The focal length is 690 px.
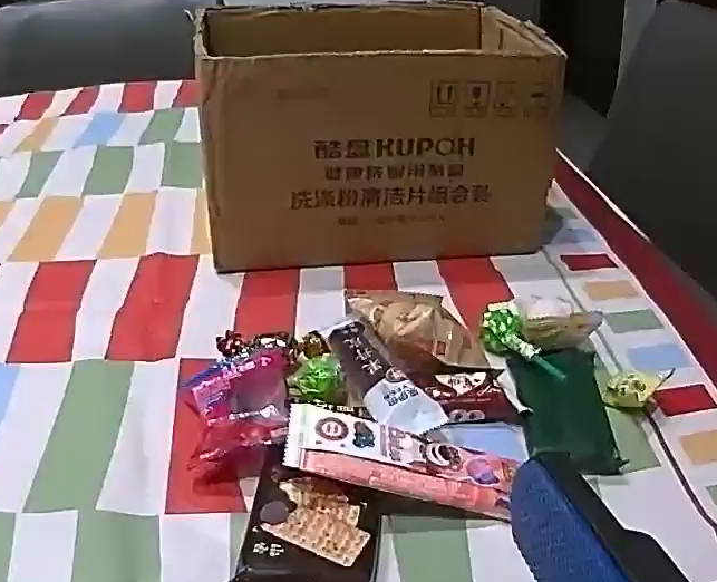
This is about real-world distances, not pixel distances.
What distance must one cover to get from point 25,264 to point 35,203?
0.352 feet

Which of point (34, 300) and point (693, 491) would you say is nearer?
point (693, 491)

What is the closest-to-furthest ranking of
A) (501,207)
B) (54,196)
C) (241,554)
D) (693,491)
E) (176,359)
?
(241,554) → (693,491) → (176,359) → (501,207) → (54,196)

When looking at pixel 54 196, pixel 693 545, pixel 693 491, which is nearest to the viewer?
pixel 693 545

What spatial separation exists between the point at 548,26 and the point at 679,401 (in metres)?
3.601

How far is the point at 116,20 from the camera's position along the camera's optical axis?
895 millimetres

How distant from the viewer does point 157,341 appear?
393mm

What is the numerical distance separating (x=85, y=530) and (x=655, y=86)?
0.919 metres

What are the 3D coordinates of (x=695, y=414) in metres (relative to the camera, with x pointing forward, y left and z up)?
(0.356, -0.195, -0.070)

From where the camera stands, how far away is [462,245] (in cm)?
47.5

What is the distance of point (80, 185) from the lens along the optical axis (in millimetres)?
569

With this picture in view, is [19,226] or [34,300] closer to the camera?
[34,300]

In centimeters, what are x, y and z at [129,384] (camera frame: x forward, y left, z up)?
(36.0, 12.4, -5.2)

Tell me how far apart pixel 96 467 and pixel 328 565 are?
5.04 inches

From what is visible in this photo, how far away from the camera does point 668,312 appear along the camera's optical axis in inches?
17.17

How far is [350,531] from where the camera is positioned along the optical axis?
0.272m

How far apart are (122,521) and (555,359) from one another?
0.809 ft

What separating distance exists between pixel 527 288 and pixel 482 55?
0.157m

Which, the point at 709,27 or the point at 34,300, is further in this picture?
the point at 709,27

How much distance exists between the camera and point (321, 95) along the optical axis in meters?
0.391

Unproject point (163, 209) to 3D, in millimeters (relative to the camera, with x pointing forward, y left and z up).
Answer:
(531, 155, 66)

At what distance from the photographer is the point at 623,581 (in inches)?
3.12

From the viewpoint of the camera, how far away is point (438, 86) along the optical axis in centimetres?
40.0
